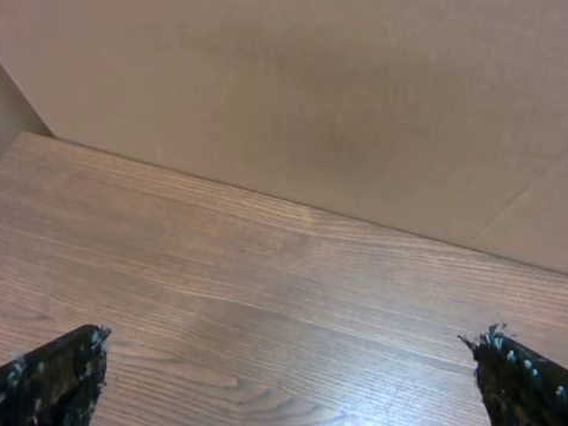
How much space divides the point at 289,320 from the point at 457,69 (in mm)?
348

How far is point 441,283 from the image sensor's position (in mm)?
521

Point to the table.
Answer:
(271,272)

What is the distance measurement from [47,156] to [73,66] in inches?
8.24

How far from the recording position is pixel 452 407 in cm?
44.9

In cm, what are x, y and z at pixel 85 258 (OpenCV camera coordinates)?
(-27.6, 6.4, 54.4)

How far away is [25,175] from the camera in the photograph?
2.005 feet

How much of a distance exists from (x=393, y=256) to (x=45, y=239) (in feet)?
1.631

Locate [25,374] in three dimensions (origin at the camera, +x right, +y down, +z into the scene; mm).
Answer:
(-47, 30, 72)

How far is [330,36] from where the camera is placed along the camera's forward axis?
1.081 feet

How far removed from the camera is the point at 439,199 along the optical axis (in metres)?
0.470

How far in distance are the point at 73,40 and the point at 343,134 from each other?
1.061 feet

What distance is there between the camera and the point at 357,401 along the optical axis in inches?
17.91

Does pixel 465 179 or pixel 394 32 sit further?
pixel 465 179

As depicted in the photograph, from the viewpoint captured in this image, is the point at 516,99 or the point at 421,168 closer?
the point at 516,99

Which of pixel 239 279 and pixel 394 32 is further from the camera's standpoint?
pixel 239 279

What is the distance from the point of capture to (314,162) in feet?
1.605

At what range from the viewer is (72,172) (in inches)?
24.17
